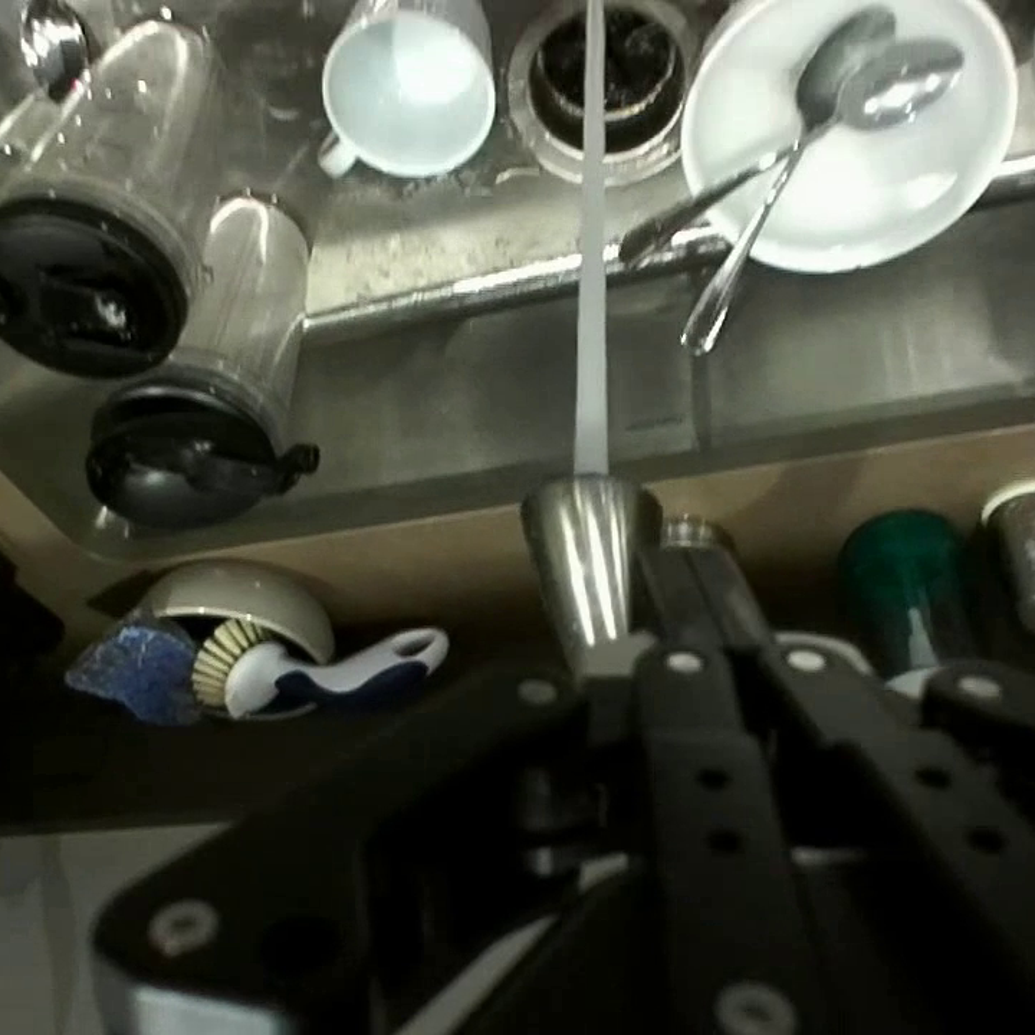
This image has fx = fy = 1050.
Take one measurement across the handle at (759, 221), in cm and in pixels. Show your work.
Physical size ~ 13.3 cm
Edge pixels: (690, 351), (810, 129)
Size in pixels = sqrt((810 - 690)**2 + (351 - 129)**2) = 252 px
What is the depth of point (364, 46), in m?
0.538
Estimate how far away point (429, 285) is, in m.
0.706
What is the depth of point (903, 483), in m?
0.557
